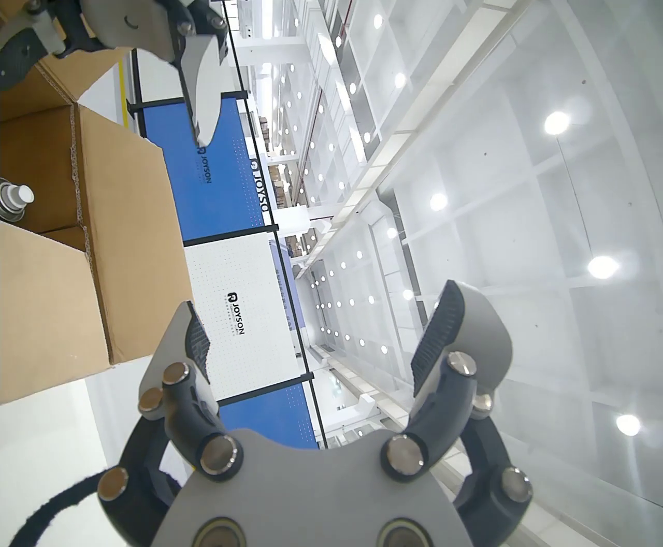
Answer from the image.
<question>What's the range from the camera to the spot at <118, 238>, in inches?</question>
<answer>Roughly 11 in from the viewpoint.</answer>
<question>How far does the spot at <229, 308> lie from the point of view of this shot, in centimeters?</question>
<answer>It's about 233 cm away.</answer>
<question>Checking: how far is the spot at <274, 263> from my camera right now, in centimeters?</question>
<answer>246 cm.</answer>
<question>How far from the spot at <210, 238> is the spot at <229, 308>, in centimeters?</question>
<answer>Best guess: 71 cm.</answer>
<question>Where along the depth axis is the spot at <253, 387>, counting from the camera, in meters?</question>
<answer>Maybe 2.27 m.</answer>
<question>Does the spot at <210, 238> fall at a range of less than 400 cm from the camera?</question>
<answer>yes</answer>
